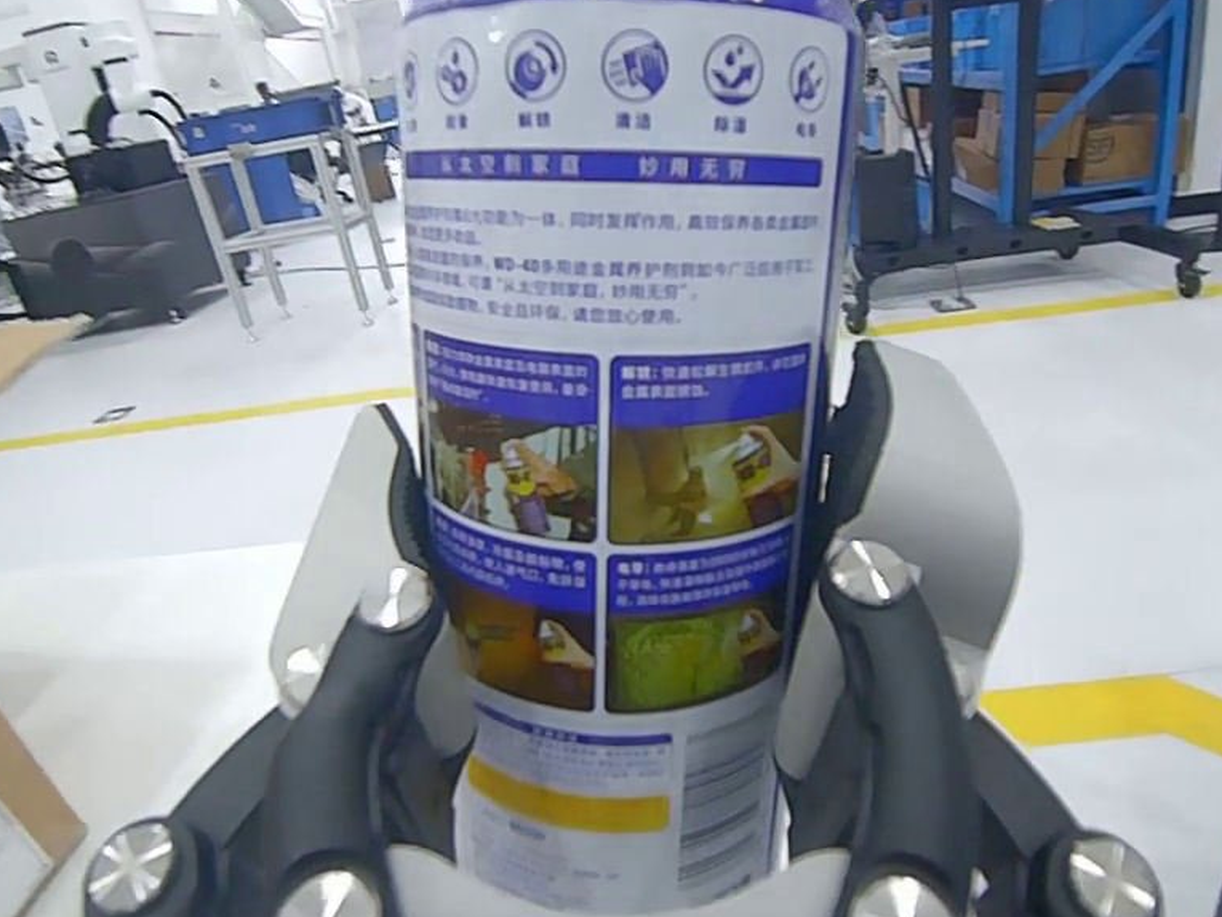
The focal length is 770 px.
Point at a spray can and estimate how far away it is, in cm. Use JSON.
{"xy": [627, 60], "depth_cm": 7.8}
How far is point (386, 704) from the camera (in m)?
0.077
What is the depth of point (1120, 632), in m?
1.080
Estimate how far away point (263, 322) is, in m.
3.744
